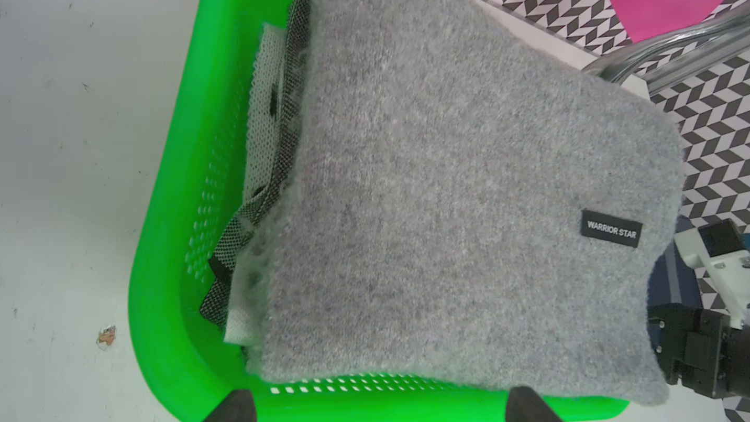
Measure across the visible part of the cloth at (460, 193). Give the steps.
Actual size: about 20.8 cm
Opposite edges: (447, 380), (475, 4)
Size in the image = sqrt((475 - 447)^2 + (380 - 4)^2) = 377 px
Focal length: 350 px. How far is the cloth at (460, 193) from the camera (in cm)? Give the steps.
Distance from the camera = focal length * actual size / size in the image = 350 * 20.8 / 377 = 19.3 cm
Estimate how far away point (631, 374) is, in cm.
24.0
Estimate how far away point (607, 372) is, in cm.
23.4
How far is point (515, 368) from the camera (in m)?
0.211
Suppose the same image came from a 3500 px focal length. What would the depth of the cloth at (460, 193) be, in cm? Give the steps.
Distance from the camera = focal length * actual size / size in the image = 3500 * 20.8 / 377 = 193.1 cm
